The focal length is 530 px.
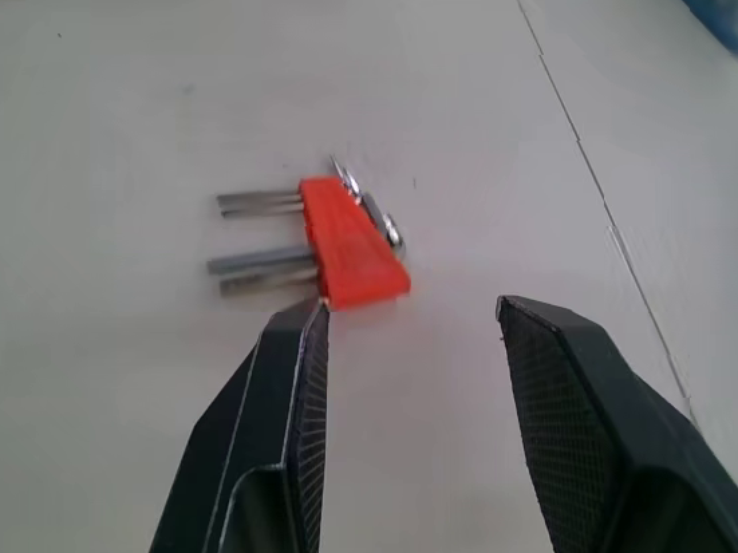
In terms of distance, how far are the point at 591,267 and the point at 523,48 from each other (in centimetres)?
14.6

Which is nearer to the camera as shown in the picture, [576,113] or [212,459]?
[212,459]

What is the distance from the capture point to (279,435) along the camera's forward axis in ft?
0.20

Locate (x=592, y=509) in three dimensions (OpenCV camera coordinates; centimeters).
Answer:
(2.7, 2.8, 6.4)

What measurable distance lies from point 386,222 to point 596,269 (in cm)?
9.9

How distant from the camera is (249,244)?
173 mm

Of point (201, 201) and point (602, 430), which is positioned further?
point (201, 201)

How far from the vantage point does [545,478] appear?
7.9 centimetres

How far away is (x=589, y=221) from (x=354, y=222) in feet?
0.41

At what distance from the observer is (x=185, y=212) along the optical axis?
169mm

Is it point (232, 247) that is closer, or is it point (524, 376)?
point (524, 376)

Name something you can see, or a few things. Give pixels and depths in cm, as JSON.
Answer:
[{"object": "orange block", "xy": [348, 244], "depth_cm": 17.8}]

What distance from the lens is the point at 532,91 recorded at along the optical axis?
287 mm

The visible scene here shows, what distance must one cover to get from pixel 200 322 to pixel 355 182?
0.276ft

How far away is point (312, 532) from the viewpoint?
0.232 feet

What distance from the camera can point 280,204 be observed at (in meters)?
0.19

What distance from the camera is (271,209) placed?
0.18 meters

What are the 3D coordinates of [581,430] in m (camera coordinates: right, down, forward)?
(0.026, 0.019, 0.067)
